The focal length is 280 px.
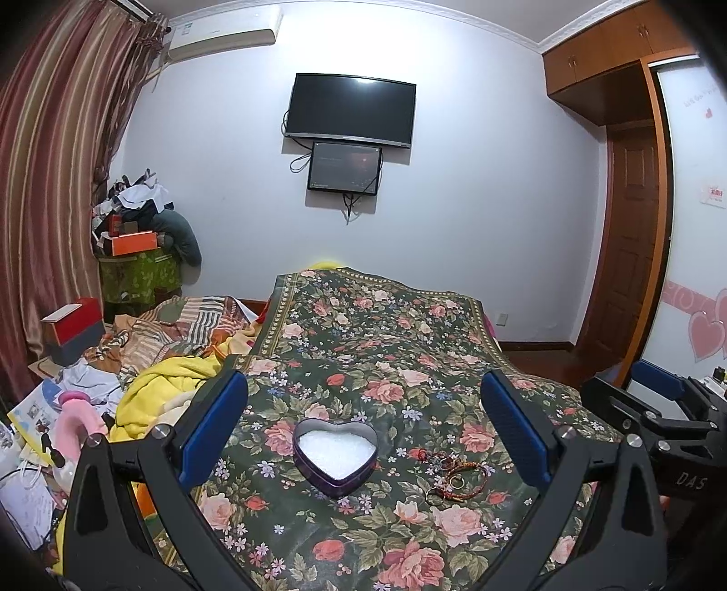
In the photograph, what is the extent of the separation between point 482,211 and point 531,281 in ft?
2.191

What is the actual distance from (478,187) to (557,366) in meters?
1.486

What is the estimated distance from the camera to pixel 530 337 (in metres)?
1.955

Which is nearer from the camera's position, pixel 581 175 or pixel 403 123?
pixel 403 123

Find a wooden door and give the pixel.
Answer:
[631,237]

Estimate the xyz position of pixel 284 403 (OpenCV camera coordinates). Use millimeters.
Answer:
(-118, 162, 377)

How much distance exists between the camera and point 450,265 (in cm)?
173.8

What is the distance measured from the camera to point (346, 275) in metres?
1.002

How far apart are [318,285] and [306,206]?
879 mm

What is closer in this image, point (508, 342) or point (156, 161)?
point (156, 161)

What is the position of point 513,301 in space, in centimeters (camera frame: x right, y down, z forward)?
(108.7, 5.9, 184.4)

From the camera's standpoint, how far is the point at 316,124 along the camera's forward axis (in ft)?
4.533

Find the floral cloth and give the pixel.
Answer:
(373, 345)

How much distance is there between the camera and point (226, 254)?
1619 mm

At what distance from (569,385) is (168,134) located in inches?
130.60

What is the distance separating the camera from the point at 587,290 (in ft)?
5.942

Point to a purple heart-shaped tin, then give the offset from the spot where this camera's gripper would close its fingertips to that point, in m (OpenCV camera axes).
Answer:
[335,454], offset (-0.034, 0.149, 0.149)

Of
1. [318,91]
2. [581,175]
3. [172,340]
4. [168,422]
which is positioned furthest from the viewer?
[581,175]

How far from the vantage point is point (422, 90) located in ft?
4.569

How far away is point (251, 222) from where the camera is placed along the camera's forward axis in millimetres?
1580
